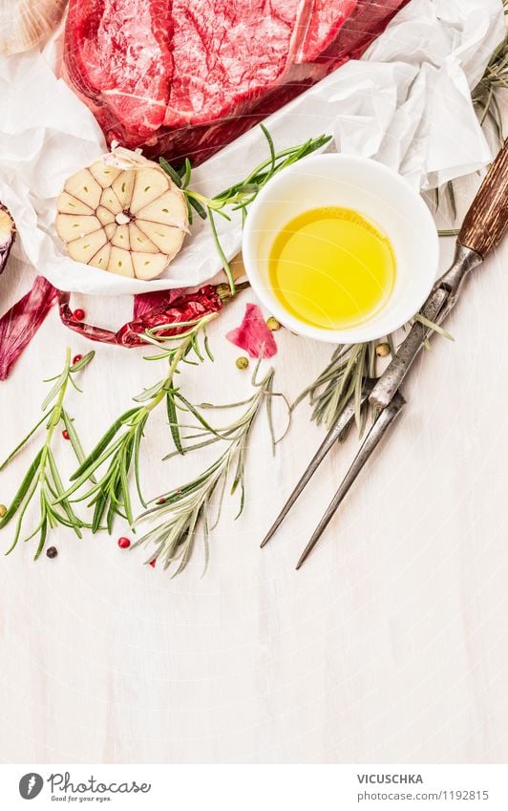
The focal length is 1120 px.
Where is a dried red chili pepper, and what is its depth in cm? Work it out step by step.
Location: (152, 313)
Edges: (72, 329), (240, 287)
Apparent span = sqrt((240 - 72)**2 + (329 - 287)**2) = 173 px
True span ~ 7.5 cm
Depth = focal length * true span / apparent span = 1120 * 7.5 / 173 = 48.6 cm
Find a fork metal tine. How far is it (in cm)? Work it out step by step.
Location: (355, 468)
Edges: (296, 567), (399, 392)
Apparent span = sqrt((399 - 296)**2 + (567 - 392)**2) = 203 px
True span ~ 8.5 cm
Depth = focal length * true span / apparent span = 1120 * 8.5 / 203 = 46.9 cm
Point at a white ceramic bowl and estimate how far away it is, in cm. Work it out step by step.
Location: (370, 203)
Edges: (260, 194), (435, 276)
Apparent span = sqrt((435 - 260)**2 + (276 - 194)**2) = 193 px
True span ~ 7.9 cm
Depth = focal length * true span / apparent span = 1120 * 7.9 / 193 = 45.8 cm
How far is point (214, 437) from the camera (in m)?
0.483
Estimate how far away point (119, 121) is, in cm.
47.7
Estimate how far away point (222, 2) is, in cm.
47.1
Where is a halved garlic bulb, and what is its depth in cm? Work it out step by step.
Location: (122, 218)
Edges: (56, 202), (185, 232)
Apparent span = sqrt((185 - 56)**2 + (232 - 202)**2) = 132 px
True span ~ 5.6 cm
Depth = focal length * true span / apparent span = 1120 * 5.6 / 132 = 47.5 cm
